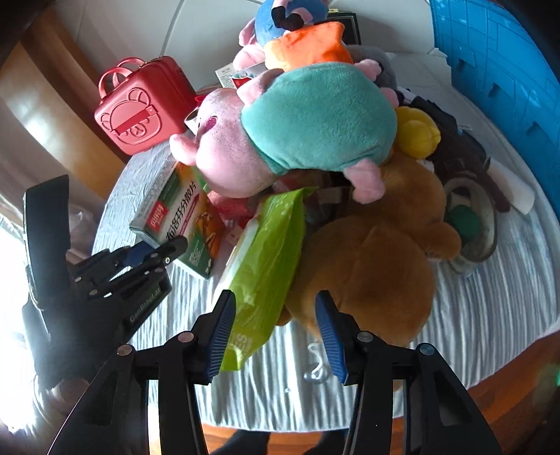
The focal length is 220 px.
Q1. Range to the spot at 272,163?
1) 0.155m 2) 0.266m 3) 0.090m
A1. 1

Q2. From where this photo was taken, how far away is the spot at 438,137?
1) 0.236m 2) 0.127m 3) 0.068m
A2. 2

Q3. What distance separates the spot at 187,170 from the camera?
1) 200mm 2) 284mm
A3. 1

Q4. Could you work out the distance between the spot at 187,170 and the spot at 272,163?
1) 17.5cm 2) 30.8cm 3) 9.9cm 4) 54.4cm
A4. 3

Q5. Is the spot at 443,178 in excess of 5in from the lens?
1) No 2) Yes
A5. 2

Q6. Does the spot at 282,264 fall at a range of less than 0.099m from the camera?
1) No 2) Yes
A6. 1

